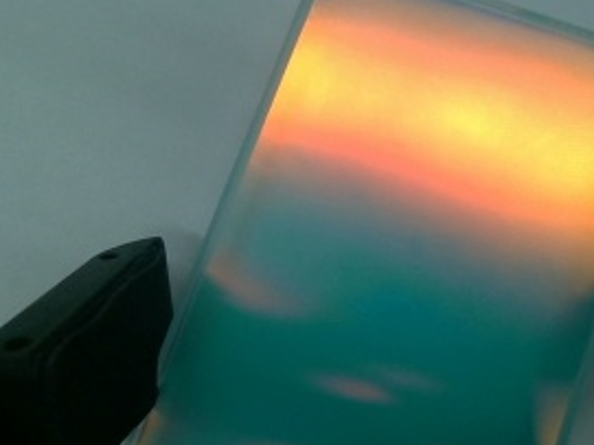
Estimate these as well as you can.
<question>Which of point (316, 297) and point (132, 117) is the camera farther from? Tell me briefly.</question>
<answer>Point (132, 117).</answer>
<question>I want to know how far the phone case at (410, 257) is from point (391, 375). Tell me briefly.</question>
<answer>Best guess: 0.8 in.</answer>
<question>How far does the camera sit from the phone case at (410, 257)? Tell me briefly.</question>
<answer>The phone case at (410, 257) sits about 3.4 in away.</answer>
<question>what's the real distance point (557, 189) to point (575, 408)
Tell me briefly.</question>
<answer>Somewhere around 1.6 in.</answer>
